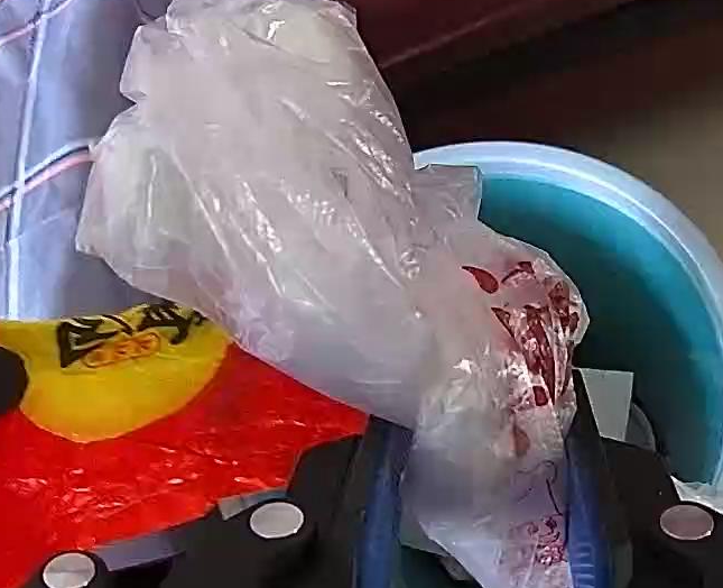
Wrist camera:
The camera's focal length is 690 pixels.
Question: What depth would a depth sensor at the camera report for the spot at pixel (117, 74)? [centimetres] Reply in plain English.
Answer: Its depth is about 37.3 centimeters.

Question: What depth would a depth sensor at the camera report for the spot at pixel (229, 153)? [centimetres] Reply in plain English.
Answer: Its depth is about 8.5 centimeters.

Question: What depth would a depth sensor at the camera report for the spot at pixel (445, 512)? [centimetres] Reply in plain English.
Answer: Its depth is about 10.5 centimeters.

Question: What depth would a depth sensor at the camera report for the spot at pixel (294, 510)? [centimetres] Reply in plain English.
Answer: Its depth is about 8.5 centimeters.

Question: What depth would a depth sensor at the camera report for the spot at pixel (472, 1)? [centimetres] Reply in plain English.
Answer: Its depth is about 45.5 centimeters.

